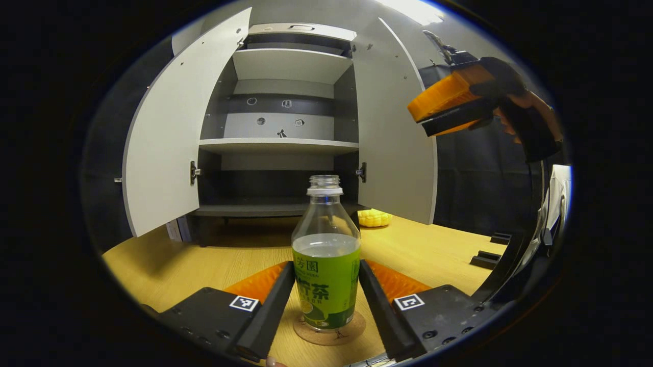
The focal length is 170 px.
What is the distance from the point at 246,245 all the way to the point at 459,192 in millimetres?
1124

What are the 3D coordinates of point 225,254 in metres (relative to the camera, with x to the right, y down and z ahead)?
(-0.283, 0.218, 0.358)

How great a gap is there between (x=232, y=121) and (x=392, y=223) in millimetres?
867

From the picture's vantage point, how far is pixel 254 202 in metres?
0.513

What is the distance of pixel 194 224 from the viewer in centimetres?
39.1

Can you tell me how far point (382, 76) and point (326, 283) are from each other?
0.498m

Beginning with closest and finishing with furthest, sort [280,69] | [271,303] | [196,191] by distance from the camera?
[271,303] < [196,191] < [280,69]

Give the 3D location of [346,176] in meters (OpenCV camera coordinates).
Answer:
(0.073, -0.040, 0.586)

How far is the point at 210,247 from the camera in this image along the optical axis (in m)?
0.373

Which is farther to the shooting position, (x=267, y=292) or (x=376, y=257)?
(x=376, y=257)

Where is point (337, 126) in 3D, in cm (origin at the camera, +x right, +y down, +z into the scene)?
(5.1, -30.1, 67.3)

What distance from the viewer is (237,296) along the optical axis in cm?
6.5

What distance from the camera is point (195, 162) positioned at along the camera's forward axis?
0.322 meters

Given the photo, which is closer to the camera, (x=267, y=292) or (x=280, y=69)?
(x=267, y=292)

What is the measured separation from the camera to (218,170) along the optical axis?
53.9 centimetres

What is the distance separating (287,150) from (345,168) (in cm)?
22.1

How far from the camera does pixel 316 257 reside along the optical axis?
10.6 centimetres

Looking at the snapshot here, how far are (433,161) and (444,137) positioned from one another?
844mm

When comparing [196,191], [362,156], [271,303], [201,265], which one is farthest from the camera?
[362,156]

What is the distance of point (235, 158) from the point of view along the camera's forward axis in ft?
1.914

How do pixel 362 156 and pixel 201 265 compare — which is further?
pixel 362 156

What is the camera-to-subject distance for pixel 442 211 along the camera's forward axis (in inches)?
34.24

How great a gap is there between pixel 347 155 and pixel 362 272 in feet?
1.667
